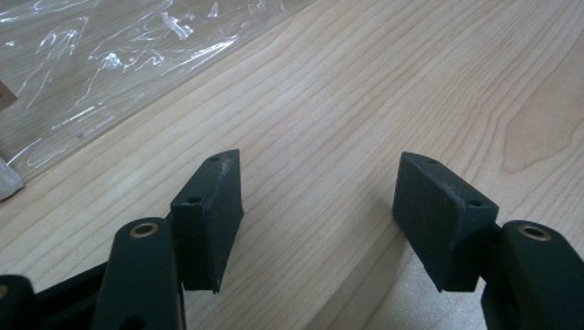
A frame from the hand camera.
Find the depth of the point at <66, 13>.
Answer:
It's 16.0 cm away.
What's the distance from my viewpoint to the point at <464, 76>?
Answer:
Estimated at 14.1 cm.
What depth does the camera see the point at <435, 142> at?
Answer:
Its depth is about 12.3 cm.
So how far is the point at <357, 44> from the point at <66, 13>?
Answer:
approx 15.6 cm
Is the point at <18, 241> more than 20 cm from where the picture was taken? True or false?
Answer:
false
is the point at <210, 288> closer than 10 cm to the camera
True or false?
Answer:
true
